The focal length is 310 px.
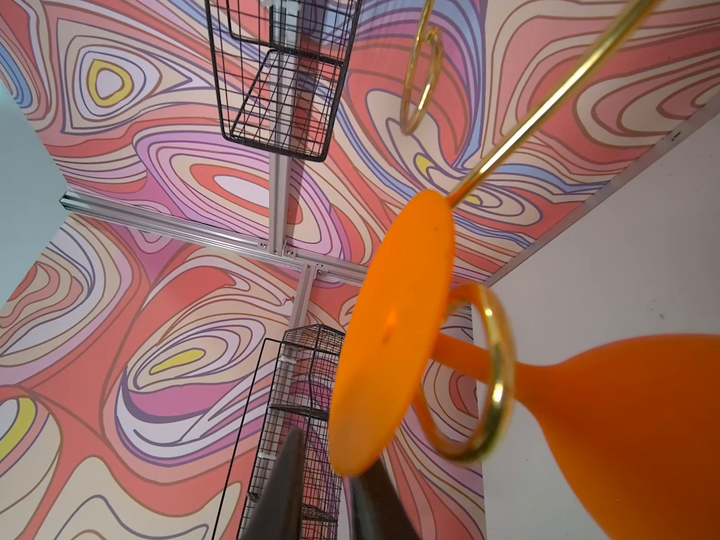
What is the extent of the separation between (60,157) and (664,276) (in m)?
0.98

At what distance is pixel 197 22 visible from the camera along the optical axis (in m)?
0.37

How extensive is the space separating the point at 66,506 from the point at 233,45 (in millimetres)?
688

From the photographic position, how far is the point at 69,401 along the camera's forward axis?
0.49m

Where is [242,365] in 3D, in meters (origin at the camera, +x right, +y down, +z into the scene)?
(-0.239, 0.177, 0.600)

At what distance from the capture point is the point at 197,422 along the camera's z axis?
1.757 ft

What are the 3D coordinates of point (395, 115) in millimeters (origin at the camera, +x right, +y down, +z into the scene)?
(46, -204, 447)

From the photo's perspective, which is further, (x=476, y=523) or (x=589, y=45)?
(x=476, y=523)

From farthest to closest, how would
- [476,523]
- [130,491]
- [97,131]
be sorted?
[476,523] → [97,131] → [130,491]

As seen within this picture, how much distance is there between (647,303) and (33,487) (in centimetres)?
87.9

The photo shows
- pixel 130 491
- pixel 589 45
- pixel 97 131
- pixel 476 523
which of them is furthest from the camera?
pixel 476 523

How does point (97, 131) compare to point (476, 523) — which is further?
point (476, 523)

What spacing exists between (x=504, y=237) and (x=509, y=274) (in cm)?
7.3

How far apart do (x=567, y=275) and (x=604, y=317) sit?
87 mm

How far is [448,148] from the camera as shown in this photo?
18.82 inches

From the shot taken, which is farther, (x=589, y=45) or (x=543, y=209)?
(x=543, y=209)

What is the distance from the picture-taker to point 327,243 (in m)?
0.69

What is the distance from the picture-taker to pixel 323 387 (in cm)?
61.4

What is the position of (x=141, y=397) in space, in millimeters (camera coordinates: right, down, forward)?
(-400, 218, 527)

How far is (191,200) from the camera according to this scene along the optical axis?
0.63 metres

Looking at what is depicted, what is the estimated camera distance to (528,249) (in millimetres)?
614

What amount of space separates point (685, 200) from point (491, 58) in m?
0.25

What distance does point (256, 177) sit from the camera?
0.56 m
